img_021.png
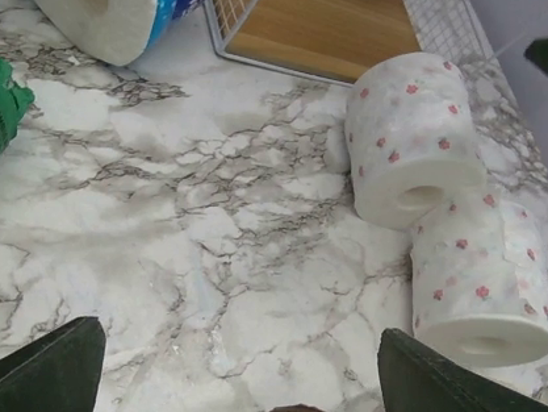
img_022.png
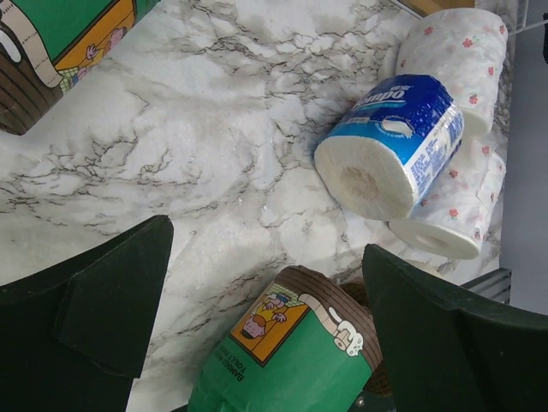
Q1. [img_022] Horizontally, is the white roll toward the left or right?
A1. right

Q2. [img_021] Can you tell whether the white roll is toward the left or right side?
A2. right

